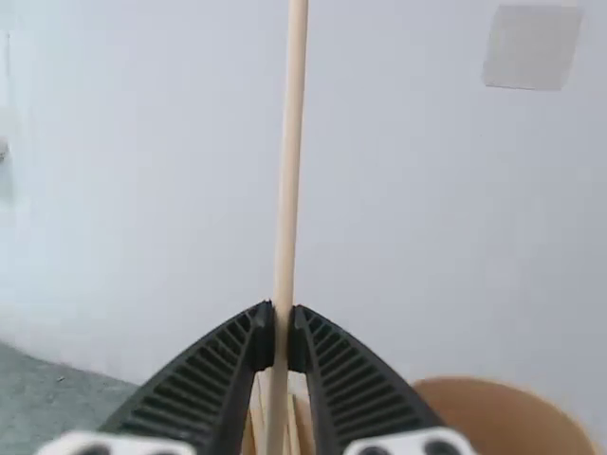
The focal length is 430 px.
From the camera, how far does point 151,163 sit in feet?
1.468

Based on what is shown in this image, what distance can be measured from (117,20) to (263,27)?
6.37 inches

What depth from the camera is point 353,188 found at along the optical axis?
38.3 cm

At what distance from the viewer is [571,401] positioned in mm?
355

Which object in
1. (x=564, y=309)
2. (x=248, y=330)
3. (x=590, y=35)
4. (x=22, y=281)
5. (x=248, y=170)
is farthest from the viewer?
(x=22, y=281)

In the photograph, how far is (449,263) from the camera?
14.50 inches

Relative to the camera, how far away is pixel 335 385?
0.305ft

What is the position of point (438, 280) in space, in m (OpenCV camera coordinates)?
(0.110, 0.045, 0.374)

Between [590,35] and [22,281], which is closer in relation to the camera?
[590,35]

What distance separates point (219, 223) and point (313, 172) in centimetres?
11.4

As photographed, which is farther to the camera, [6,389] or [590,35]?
[6,389]

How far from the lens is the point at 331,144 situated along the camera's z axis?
38.3 centimetres

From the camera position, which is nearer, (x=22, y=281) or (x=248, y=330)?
(x=248, y=330)

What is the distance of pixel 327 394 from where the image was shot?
92mm

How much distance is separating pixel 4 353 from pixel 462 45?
2.089 feet

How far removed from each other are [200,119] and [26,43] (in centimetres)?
23.9

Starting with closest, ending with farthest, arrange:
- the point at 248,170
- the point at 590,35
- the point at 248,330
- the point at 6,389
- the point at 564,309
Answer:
1. the point at 248,330
2. the point at 590,35
3. the point at 564,309
4. the point at 248,170
5. the point at 6,389

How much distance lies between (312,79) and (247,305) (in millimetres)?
232

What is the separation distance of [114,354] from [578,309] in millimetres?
489

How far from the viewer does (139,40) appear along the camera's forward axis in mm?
425

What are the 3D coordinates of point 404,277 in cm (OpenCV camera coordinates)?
(8.2, 4.4, 38.3)

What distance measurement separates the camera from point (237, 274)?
43.9 centimetres

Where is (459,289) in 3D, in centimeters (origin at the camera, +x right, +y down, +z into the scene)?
(12.7, 5.3, 36.9)
